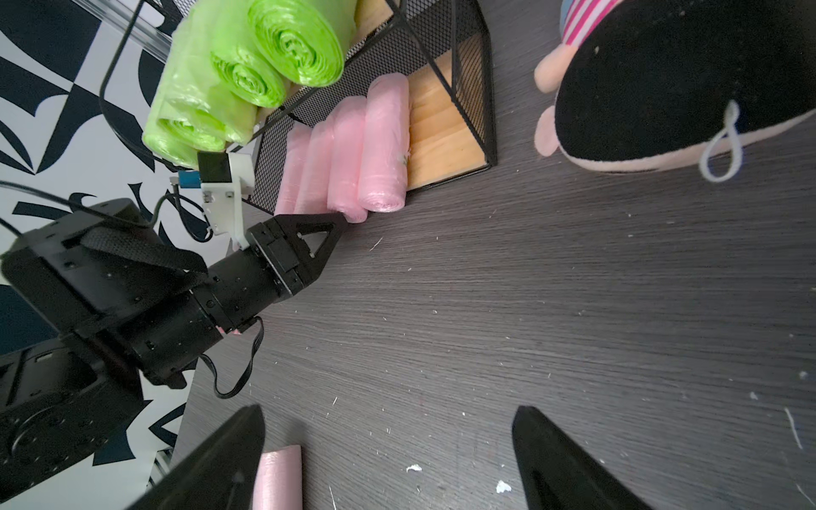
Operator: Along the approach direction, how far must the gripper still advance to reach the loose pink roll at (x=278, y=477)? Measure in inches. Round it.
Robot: 4 inches from the fingertips.
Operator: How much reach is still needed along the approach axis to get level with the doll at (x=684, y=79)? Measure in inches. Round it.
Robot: Close to 3 inches.
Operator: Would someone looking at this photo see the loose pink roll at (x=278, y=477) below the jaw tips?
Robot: Yes.
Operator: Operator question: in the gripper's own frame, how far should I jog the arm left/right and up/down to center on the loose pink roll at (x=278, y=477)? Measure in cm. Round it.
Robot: You'd move 12 centimetres to the left and 24 centimetres down.
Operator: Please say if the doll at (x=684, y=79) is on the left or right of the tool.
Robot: The doll at (x=684, y=79)? right.
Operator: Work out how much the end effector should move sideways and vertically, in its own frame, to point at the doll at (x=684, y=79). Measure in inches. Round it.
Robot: The sideways and vertical offset from the gripper's axis to the doll at (x=684, y=79) is 5 inches to the right and 4 inches up.
